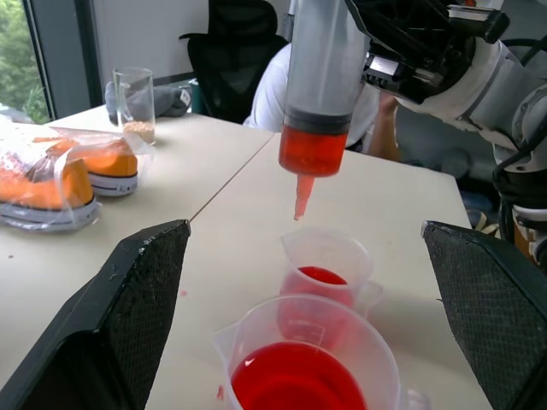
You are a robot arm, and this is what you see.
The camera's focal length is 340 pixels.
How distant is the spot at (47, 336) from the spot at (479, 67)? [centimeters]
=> Roughly 25.5 centimeters
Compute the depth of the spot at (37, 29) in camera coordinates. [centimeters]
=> Roughly 91.5 centimeters
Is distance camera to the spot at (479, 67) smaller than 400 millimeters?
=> Yes
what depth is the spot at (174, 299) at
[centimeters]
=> Roughly 8.7 centimeters
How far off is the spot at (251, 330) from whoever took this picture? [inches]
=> Roughly 8.6 inches
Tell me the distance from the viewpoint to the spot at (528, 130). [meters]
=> Roughly 0.239 meters
